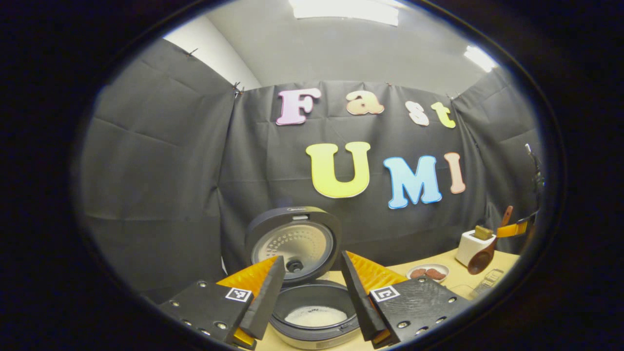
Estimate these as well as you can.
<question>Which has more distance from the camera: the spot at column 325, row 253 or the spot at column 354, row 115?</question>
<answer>From the camera's viewpoint, the farther of the spot at column 354, row 115 and the spot at column 325, row 253 is the spot at column 354, row 115.</answer>
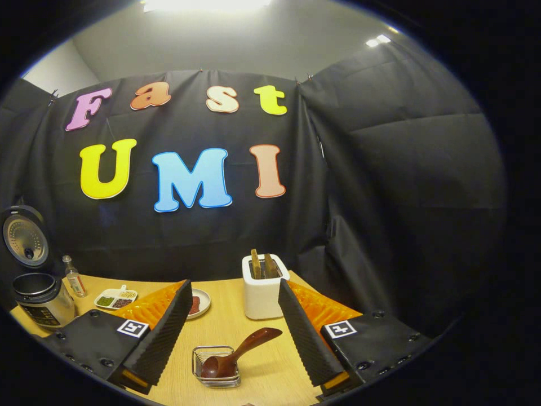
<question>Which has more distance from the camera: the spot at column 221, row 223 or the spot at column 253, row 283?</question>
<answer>From the camera's viewpoint, the farther of the spot at column 253, row 283 and the spot at column 221, row 223 is the spot at column 221, row 223.</answer>
